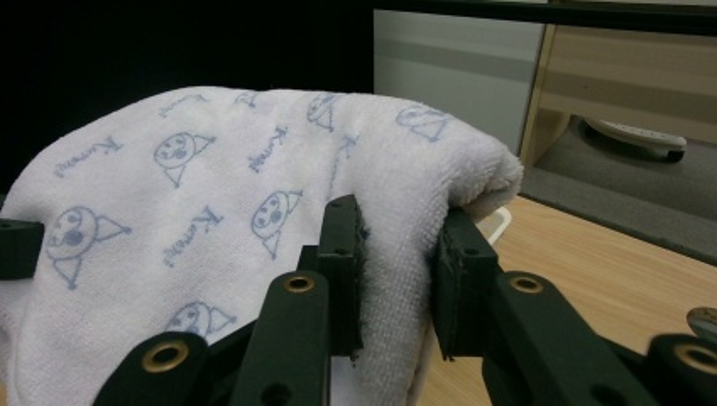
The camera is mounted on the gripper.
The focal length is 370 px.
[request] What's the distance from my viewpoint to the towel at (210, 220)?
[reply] 136 millimetres.
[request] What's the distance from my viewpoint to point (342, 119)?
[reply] 140 millimetres.
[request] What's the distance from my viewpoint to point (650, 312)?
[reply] 336 millimetres.
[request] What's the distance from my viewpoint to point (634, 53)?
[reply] 1063 millimetres.
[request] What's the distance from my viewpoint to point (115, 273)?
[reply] 126 millimetres.
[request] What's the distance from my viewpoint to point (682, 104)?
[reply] 1057 millimetres.
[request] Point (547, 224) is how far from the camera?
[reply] 440 millimetres.
